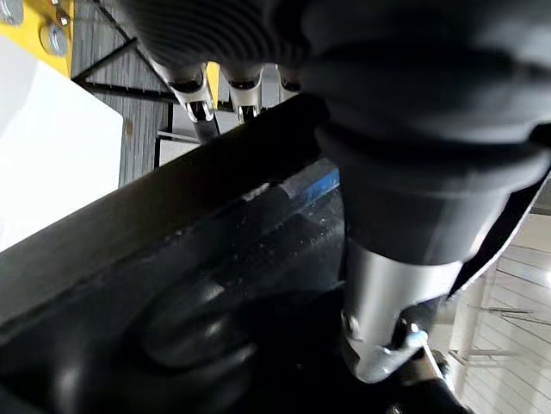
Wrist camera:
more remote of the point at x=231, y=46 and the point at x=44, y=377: The point at x=44, y=377
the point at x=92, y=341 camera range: 9.1 cm
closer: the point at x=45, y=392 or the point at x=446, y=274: The point at x=446, y=274
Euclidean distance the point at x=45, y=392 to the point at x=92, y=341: 2.1 cm
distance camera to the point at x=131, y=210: 8.2 cm
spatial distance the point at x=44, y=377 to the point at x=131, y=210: 6.3 cm
